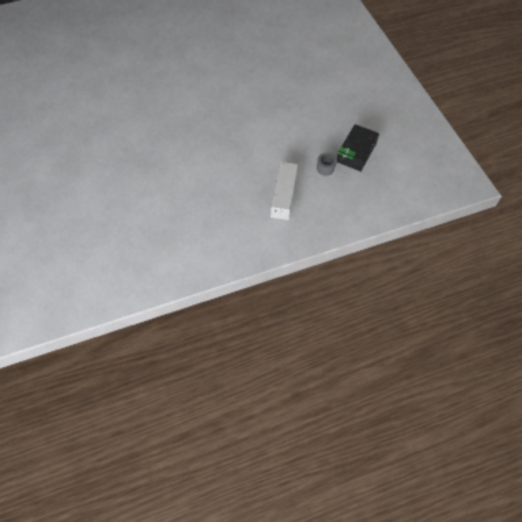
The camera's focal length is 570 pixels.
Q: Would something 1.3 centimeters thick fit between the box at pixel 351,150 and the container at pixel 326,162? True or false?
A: False
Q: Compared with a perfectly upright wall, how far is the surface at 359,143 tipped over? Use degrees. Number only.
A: 90
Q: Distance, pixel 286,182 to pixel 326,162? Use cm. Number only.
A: 9.2
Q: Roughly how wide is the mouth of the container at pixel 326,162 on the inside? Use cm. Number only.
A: 2.2
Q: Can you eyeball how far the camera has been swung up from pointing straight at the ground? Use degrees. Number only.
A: 30
